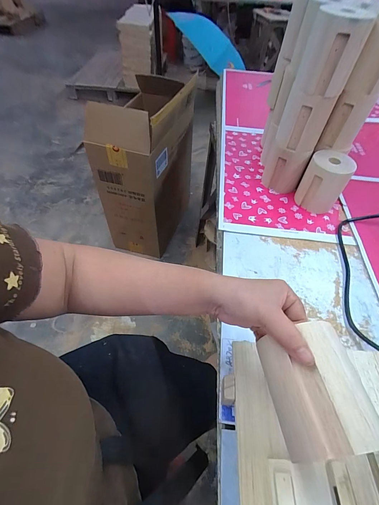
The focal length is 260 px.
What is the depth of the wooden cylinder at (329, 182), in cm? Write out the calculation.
Edge pixels: (340, 152), (310, 212)
True span ≈ 13.8 cm
Apparent span = √((340 − 310)² + (212 − 152)²) = 67 px
Depth = focal length × true span ÷ apparent span = 260 × 13.8 ÷ 67 = 53.6 cm
